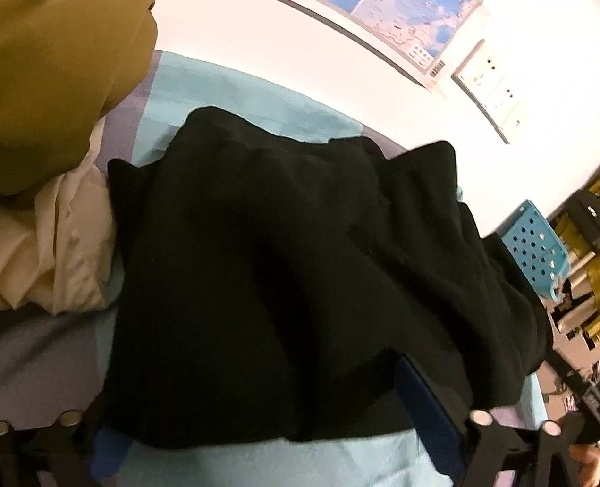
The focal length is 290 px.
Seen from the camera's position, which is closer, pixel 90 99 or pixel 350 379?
pixel 90 99

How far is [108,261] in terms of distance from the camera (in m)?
0.111

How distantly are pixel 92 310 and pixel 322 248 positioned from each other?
10.5cm

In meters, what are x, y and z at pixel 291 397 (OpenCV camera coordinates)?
(-0.002, 0.058, 0.098)

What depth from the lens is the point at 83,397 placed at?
7.8 centimetres

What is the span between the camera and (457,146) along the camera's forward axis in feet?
1.450

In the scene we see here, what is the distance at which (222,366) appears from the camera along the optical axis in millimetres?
95

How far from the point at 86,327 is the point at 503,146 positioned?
678mm

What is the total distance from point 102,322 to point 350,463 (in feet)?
0.468

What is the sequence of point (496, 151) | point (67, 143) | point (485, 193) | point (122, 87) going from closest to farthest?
1. point (67, 143)
2. point (122, 87)
3. point (496, 151)
4. point (485, 193)

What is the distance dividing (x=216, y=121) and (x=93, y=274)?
141 mm

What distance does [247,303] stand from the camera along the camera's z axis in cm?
11.3

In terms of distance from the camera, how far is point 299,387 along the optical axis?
101 mm

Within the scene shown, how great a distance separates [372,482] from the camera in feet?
0.387

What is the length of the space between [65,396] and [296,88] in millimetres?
338

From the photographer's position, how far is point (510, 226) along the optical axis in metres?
0.731

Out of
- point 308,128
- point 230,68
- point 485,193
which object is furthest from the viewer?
point 485,193

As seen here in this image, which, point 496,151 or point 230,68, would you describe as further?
point 496,151

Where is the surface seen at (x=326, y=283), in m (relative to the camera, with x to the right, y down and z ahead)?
(0.011, 0.016, 0.116)

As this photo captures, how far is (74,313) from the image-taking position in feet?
0.309

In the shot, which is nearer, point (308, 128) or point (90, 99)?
point (90, 99)

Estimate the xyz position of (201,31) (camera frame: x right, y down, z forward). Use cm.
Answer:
(-8.7, -20.7, 21.2)

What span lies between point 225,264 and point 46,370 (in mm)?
92
